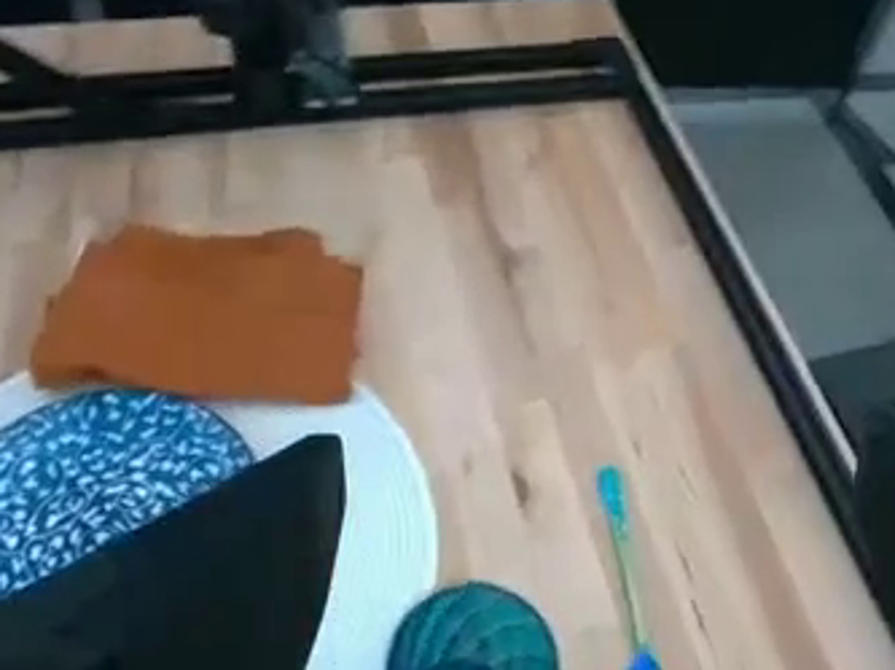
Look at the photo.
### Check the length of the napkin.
approx. 9.3 inches

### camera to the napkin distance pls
approx. 27.2 inches

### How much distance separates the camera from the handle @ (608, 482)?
approx. 25.2 inches

